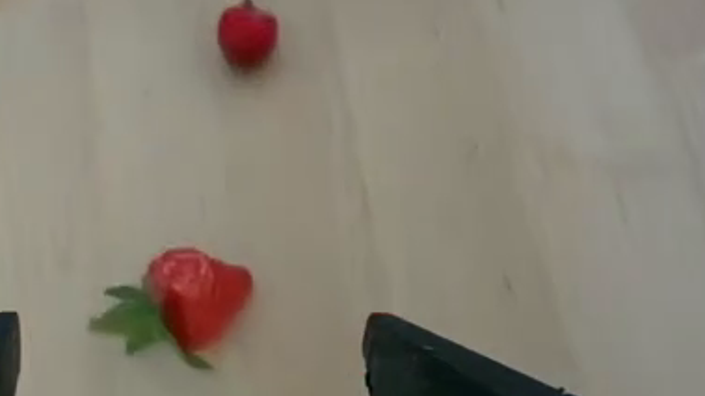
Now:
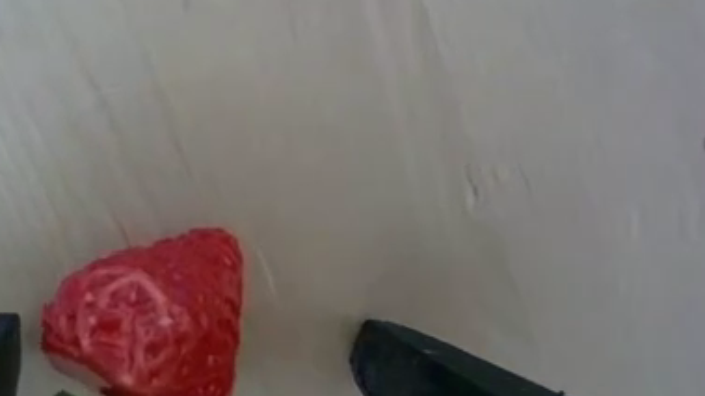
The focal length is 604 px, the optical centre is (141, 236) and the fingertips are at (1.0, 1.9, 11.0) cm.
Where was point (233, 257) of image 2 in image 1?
[253, 278]
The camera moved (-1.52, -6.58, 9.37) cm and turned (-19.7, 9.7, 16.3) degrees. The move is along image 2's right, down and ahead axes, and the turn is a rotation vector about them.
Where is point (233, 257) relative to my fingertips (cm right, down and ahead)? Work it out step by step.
In image 1: (253, 278)
Lens distortion: small
Without the rotation = (253, 278) rotated by (19.7, -9.7, -16.3) degrees = (130, 50)
Disparity in y = 50 - 257 = -207 px
Pixels from centre = 50 - 236 = -186 px
Depth = (focal length × move down - pixels from centre × move ahead) / disparity = (604 × (-6.58) - (-186) × 9.37) / (-207) = (-3974.32 - (-1742.82)) / (-207) = -2231.5 / (-207) = 10.8 cm
Right of the camera = (x - centre x) × depth / focal length = (233 - 141) × 10.8 / 604 = 1.6 cm
Down from the camera = (y - centre y) × depth / focal length = (257 - 236) × 10.8 / 604 = 0.4 cm
From the fingertips = (right, down, depth) - fingertips = (1.6, 0.4, 10.8) - (1.0, 1.9, 11.0) = (0.6, -1.5, -0.2) cm
Is that point where the fingertips would close? maybe
